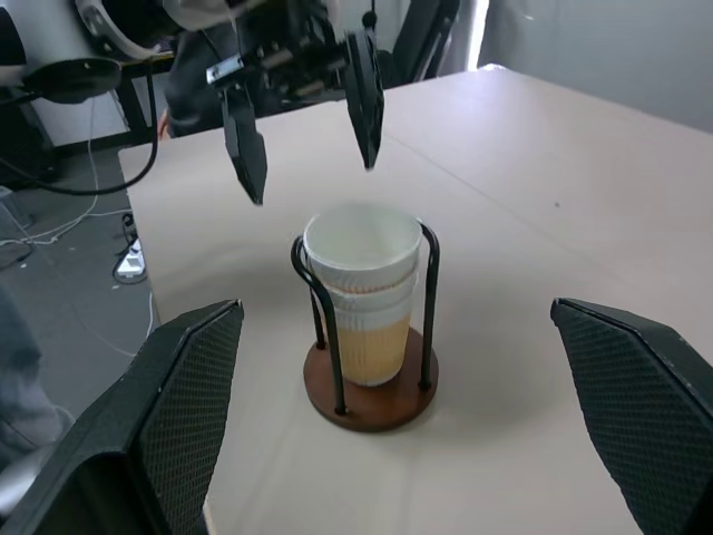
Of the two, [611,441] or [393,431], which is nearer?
[611,441]

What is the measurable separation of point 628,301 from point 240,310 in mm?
387

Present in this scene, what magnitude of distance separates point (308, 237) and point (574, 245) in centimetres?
31.1

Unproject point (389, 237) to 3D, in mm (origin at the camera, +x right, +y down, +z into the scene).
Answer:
(24, -19, 280)

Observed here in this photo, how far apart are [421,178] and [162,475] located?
0.528 m

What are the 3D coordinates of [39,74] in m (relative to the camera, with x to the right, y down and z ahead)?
(-0.206, -0.128, 0.287)

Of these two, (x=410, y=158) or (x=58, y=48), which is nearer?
(x=58, y=48)

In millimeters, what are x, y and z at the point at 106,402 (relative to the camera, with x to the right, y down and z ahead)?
(-36, 20, 63)

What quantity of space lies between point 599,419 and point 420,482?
213 mm

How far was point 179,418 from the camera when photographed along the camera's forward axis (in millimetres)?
68

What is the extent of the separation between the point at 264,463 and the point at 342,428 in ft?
0.183

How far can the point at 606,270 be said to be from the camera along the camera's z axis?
41.2 centimetres

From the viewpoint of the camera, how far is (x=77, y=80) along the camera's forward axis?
0.302m

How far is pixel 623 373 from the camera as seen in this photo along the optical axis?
0.077 meters

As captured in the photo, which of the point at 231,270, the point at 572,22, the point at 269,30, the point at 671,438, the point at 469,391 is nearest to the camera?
the point at 671,438

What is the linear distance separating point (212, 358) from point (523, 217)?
460 mm

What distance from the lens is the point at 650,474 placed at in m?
0.070

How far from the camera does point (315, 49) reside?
0.249m

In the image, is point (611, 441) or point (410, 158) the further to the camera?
point (410, 158)

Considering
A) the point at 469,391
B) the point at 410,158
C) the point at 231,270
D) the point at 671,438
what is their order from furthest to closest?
the point at 410,158 > the point at 231,270 > the point at 469,391 > the point at 671,438

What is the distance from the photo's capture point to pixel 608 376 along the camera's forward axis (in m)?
0.081

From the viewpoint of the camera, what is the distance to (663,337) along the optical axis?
73 mm

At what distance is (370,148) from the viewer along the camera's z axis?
0.273 metres
